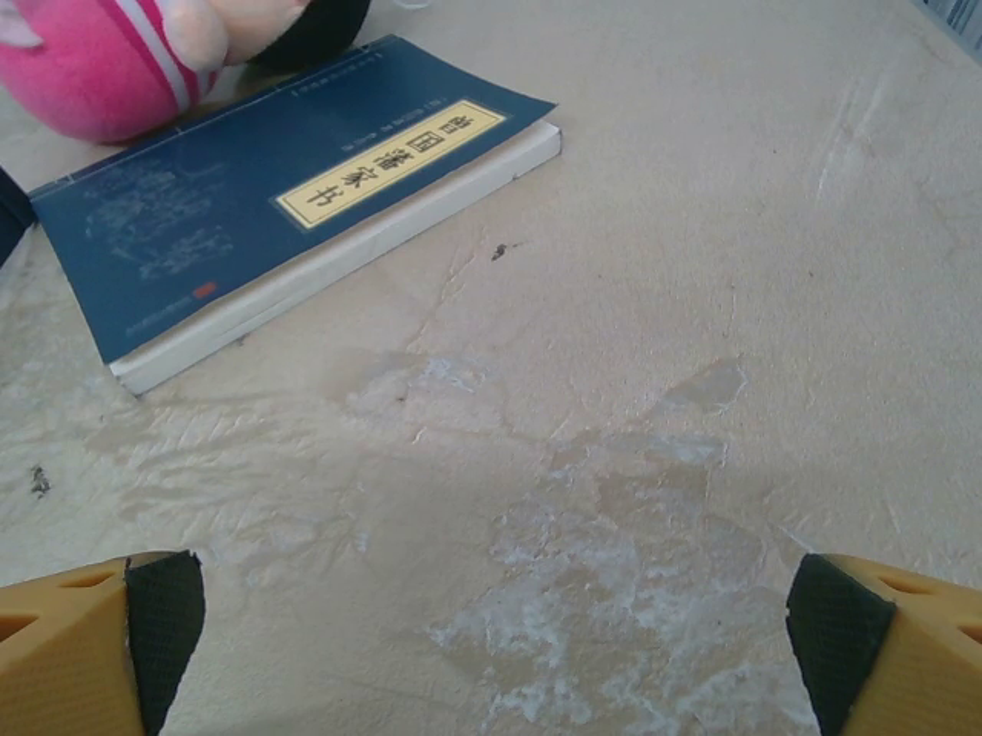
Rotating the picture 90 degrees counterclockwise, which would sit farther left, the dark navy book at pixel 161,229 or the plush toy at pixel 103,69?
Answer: the plush toy
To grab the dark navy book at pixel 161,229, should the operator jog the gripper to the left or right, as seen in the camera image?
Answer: left
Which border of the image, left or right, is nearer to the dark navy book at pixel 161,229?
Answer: left
